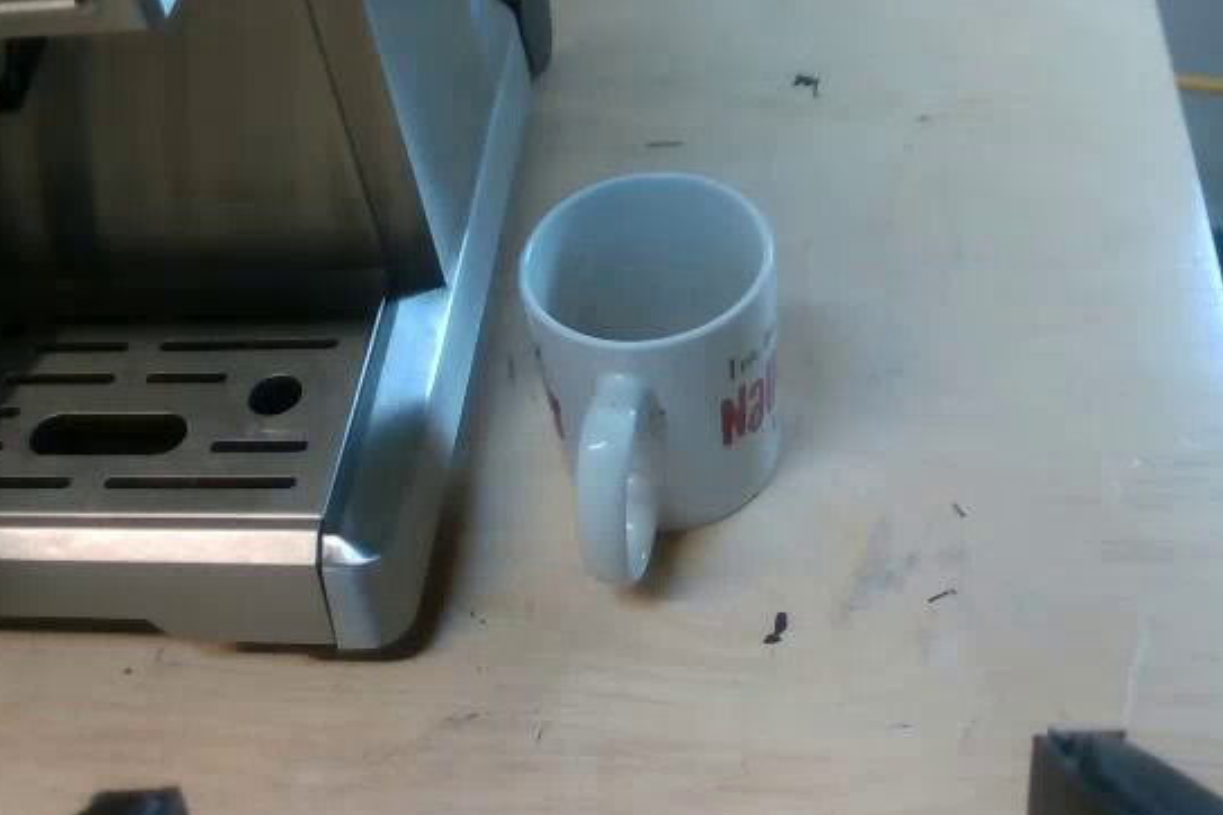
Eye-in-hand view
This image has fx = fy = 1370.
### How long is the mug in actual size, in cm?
12.1 cm

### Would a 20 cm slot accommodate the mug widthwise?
yep

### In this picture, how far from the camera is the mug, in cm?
42.4 cm

